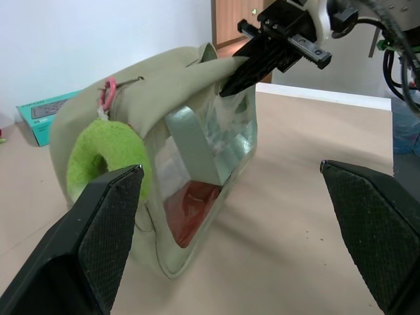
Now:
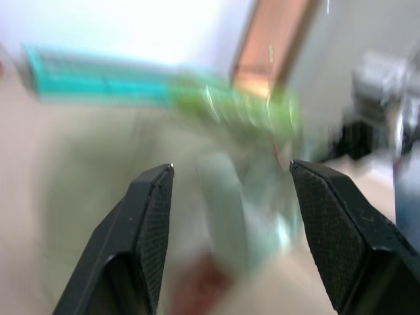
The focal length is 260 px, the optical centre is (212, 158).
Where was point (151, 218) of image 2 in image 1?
on the gripper
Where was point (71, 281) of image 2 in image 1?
on the gripper
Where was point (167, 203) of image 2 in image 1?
on the gripper
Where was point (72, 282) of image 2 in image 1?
on the gripper
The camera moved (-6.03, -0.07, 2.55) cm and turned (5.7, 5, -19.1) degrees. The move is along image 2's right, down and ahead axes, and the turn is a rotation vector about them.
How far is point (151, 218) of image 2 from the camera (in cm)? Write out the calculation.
Match in image 1: it moves with the camera, so can't triangulate
Depth by eye: about 6.8 cm
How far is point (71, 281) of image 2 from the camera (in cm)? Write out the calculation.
Match in image 1: it moves with the camera, so can't triangulate
Depth by eye: about 5.5 cm
